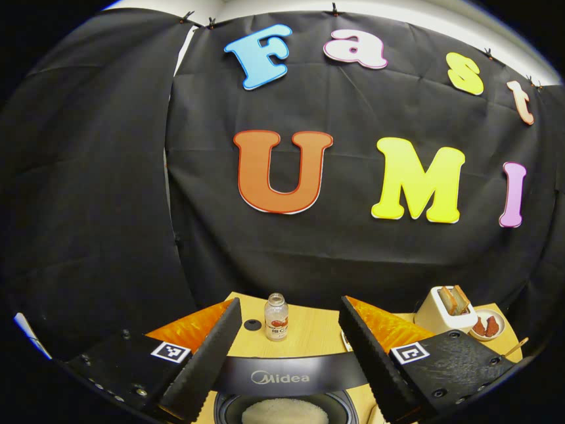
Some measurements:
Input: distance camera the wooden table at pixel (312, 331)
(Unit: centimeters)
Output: about 49.6 centimeters
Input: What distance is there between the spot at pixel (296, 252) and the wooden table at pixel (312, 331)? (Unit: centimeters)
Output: about 28.8 centimeters
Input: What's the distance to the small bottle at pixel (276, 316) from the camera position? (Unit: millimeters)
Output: about 421 millimeters
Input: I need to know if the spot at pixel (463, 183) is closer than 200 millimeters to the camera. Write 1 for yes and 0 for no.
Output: 0
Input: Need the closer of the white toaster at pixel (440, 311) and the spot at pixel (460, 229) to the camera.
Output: the white toaster at pixel (440, 311)
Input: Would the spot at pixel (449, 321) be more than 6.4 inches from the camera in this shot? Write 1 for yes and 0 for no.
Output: 1
